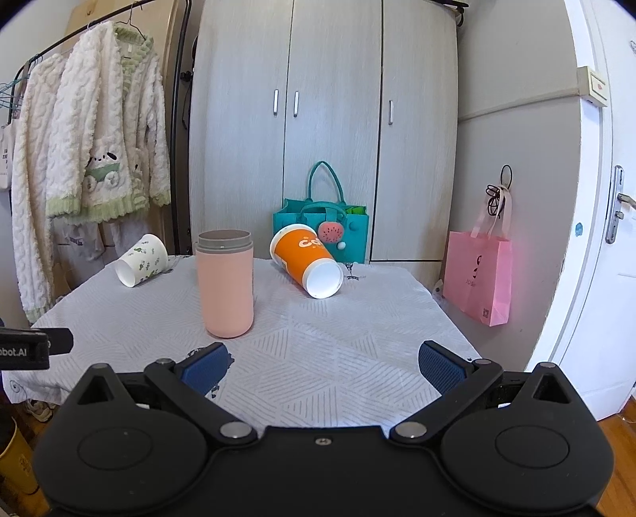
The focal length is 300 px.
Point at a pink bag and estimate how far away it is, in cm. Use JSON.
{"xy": [477, 277], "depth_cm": 84.7}
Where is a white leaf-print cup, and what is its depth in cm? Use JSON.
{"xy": [144, 261], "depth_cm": 41.2}
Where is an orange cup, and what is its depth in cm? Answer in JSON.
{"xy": [297, 248], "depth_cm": 44.8}
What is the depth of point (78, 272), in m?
1.119
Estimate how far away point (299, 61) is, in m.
0.848
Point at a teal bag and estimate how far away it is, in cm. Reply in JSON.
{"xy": [290, 214], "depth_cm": 86.2}
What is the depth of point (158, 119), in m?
0.793
